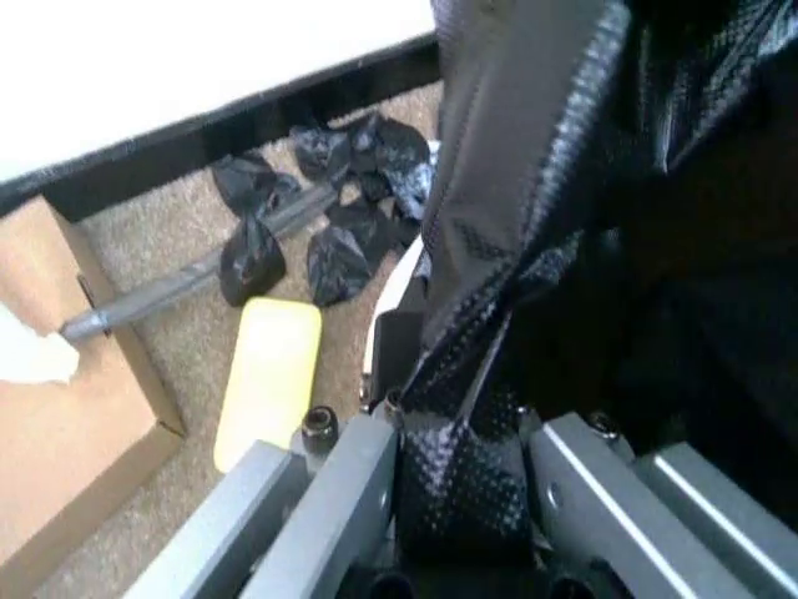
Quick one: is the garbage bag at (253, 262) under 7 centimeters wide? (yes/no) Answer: Yes.
